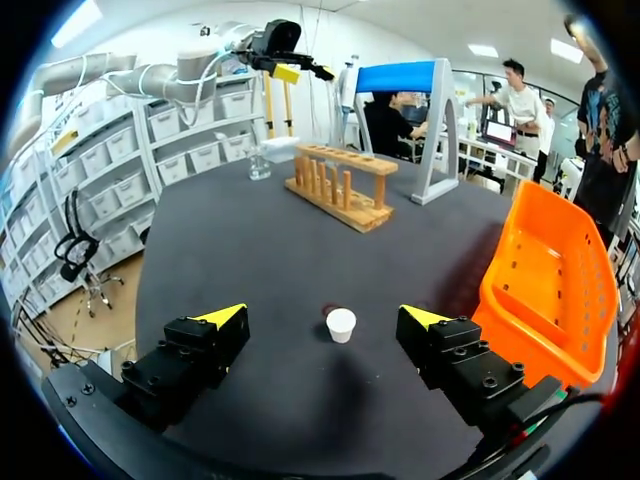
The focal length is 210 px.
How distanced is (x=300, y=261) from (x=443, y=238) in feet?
0.634

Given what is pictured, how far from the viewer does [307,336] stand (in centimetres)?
16.4

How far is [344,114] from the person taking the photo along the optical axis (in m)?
0.439

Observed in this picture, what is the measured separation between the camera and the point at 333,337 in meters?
0.153

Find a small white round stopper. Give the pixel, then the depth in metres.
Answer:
(342, 324), 0.144 metres

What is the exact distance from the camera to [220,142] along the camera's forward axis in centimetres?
161.3

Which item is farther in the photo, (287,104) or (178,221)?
(287,104)

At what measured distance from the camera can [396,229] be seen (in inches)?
11.21

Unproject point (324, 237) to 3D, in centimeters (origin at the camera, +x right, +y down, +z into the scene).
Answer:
(0.0, 0.5, 28.2)

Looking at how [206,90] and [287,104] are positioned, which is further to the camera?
[287,104]

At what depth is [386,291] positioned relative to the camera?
19.7cm

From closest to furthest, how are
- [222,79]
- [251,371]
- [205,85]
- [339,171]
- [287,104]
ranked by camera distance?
[251,371]
[205,85]
[339,171]
[222,79]
[287,104]

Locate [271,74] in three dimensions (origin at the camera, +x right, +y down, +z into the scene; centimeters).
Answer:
(-8.2, -24.8, 25.3)

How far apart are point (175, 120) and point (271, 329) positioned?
1938 mm

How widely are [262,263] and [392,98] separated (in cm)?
179.6

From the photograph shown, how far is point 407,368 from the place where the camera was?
129 mm

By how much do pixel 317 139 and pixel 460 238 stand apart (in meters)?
2.811

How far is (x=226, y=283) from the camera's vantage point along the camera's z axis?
0.220 meters
